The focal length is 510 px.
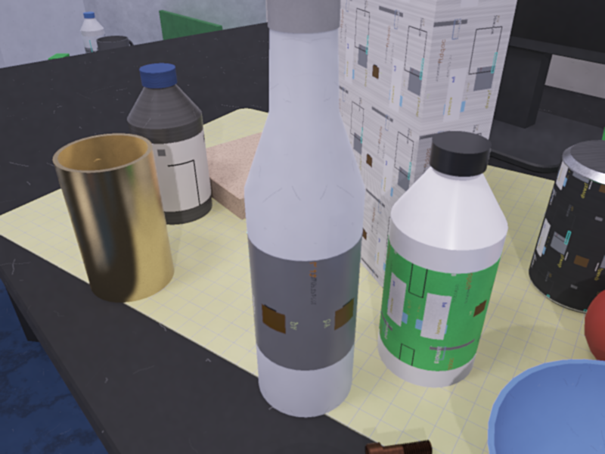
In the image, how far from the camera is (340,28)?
372 millimetres

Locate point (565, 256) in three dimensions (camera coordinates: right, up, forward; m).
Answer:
(0.187, -0.021, 0.359)

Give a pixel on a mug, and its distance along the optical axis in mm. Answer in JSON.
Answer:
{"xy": [116, 215], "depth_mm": 348}

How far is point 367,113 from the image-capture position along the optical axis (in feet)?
1.18

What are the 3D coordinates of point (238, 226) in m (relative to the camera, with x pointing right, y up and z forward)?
(-0.060, 0.000, 0.478)

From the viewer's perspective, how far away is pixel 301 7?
0.631 ft

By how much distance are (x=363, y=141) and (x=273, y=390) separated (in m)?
0.19

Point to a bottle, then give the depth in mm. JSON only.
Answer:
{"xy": [441, 265], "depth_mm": 268}

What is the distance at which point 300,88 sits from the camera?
20.9 cm

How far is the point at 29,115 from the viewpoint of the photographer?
0.74m

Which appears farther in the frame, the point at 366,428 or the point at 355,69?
the point at 355,69

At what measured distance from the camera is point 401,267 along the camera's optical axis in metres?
0.28

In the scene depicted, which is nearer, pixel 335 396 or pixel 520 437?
pixel 520 437

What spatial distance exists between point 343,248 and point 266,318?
61 mm

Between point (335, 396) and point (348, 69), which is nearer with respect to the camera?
point (335, 396)

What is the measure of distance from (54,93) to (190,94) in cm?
22.2

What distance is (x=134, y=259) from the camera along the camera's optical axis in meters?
0.37

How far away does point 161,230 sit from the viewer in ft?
1.26

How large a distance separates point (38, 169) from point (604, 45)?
0.65 metres
